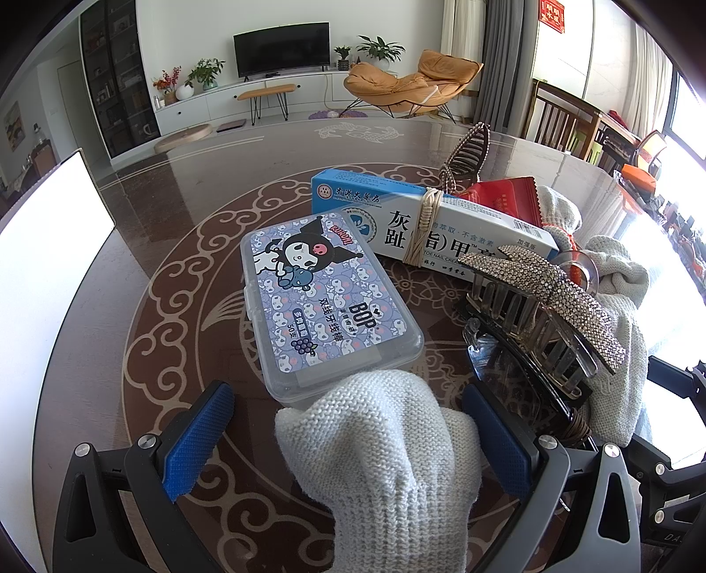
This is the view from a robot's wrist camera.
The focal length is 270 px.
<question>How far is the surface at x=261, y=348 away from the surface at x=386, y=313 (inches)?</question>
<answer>2.1 in</answer>
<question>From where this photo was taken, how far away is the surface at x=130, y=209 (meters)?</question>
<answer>0.233 m</answer>
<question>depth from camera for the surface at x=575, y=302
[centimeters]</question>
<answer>8.7 cm</answer>
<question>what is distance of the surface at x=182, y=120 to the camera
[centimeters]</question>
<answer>198.6 cm</answer>
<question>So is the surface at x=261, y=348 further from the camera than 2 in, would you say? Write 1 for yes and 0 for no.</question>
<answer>1</answer>
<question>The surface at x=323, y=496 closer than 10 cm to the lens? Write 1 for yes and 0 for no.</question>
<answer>1</answer>
